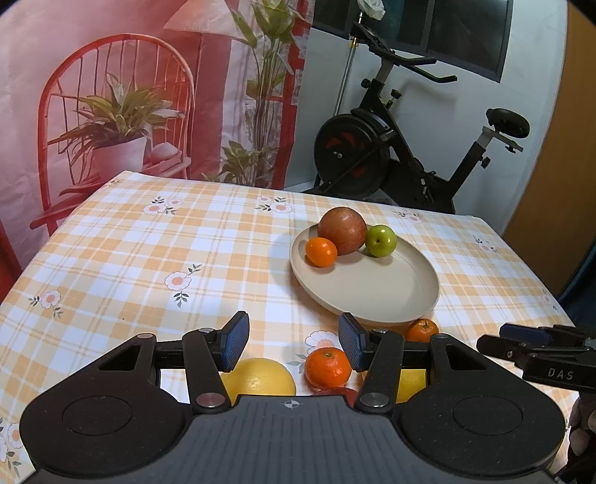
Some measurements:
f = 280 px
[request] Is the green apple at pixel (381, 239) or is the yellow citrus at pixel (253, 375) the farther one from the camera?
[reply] the green apple
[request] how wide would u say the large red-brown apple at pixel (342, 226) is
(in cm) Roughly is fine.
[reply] 6 centimeters
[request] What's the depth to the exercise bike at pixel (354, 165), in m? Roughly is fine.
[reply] 1.39 meters
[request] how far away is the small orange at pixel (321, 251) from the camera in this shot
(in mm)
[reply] 337 millimeters
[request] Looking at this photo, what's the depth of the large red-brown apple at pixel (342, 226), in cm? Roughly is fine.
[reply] 35 centimeters
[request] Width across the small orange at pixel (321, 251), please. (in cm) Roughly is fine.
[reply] 4 centimeters
